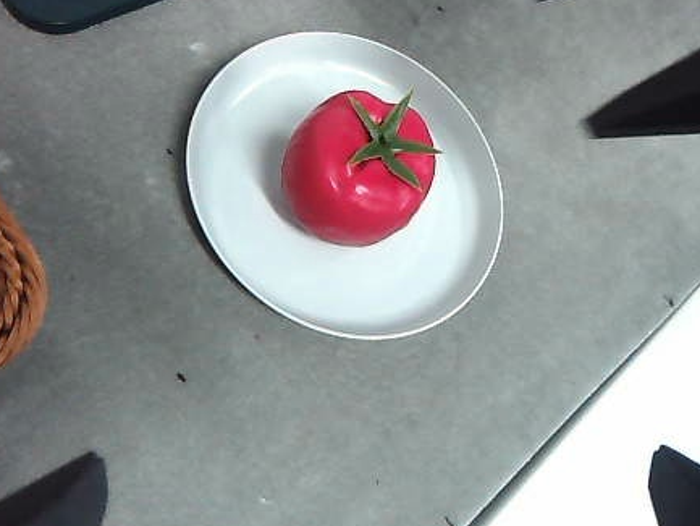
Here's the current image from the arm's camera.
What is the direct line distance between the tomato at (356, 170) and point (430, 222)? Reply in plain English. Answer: Approximately 3.8 in.
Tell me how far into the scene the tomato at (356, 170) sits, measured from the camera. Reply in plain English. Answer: That's 14.1 in.
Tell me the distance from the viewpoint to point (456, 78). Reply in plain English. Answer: The depth is 19.3 in.
